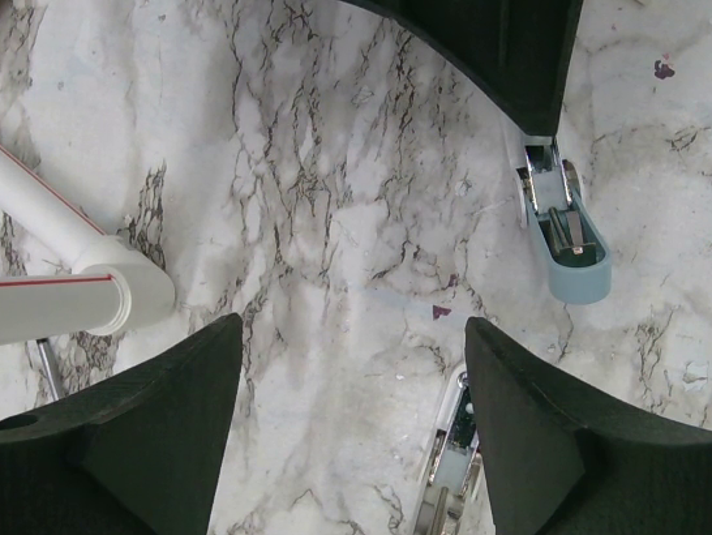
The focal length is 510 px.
Tell me: the point at 670,303 or the point at 159,247, which is nearer the camera? the point at 670,303
Estimate how far from the lens the point at 676,364 is. No need to be exact. roughly 23 cm
Who's farther from the camera here, the point at 643,230 or the point at 243,191? the point at 243,191
Is the point at 261,273 nearer than 10 cm to the camera or not? no
